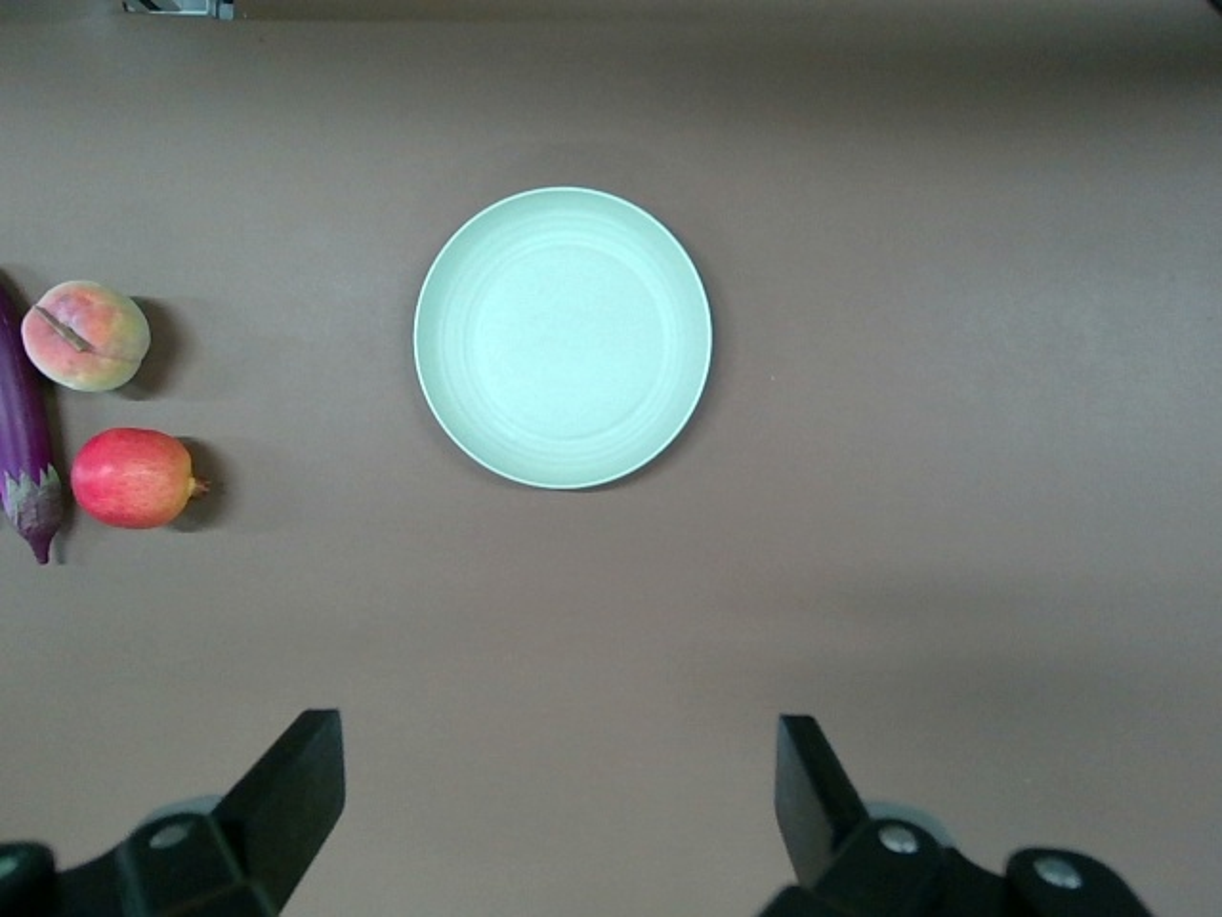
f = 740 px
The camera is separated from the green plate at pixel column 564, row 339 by 0.58 m.
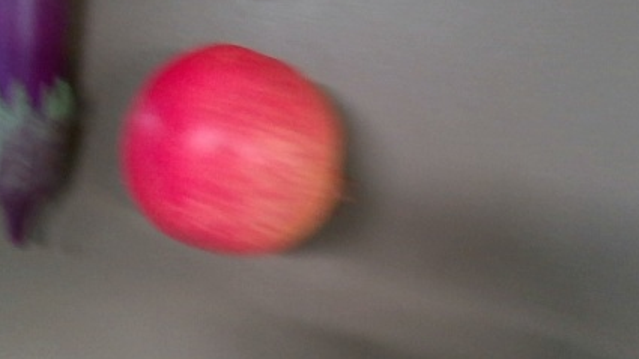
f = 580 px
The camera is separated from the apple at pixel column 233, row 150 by 0.19 m.
